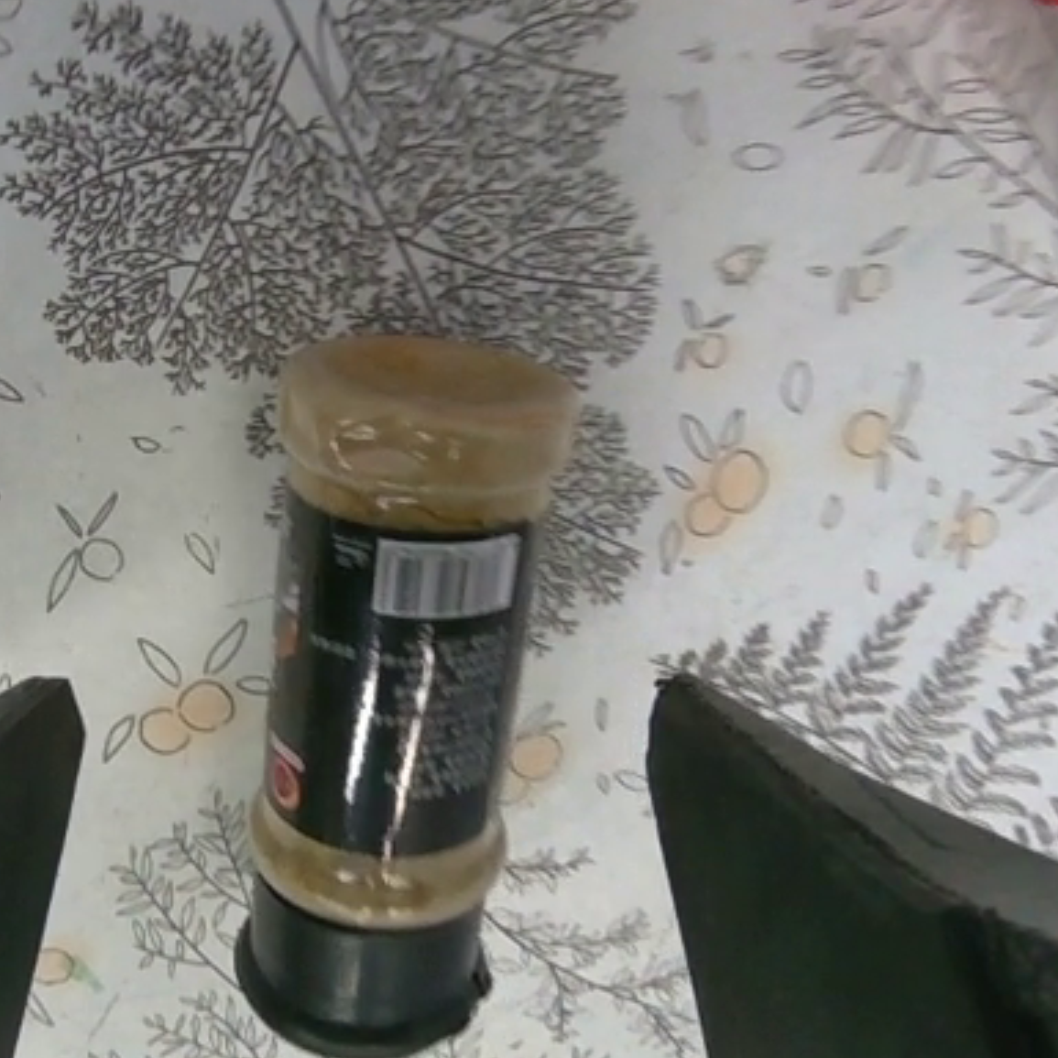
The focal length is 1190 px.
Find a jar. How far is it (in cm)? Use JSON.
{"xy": [427, 421], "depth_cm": 14.3}
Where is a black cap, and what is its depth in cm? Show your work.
Pixel: (364, 993)
Edges: (237, 961), (485, 995)
Size in pixels = √((485 − 237)² + (995 − 961)²) = 250 px
Real size ≈ 4.0 cm
Depth = focal length × real size ÷ size in pixels = 1190 × 4.0 ÷ 250 = 19.0 cm
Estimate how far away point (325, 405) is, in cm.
14.6
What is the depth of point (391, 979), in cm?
17.6
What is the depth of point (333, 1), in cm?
15.5
